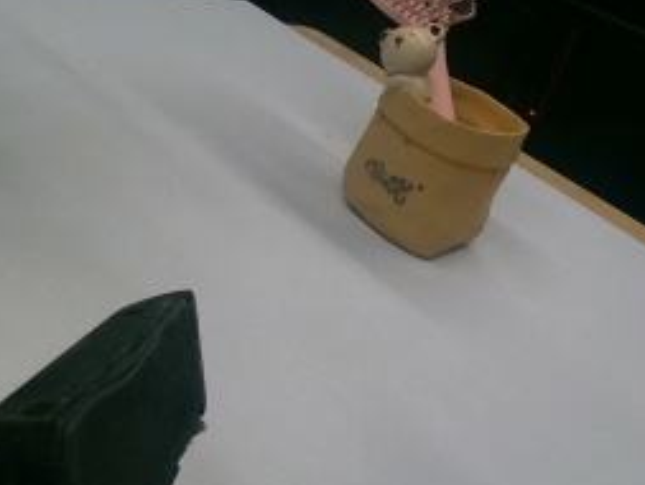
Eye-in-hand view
What's the grasp width for the small tan pouch? Measure in cm. Return JSON.
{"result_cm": 7.5}
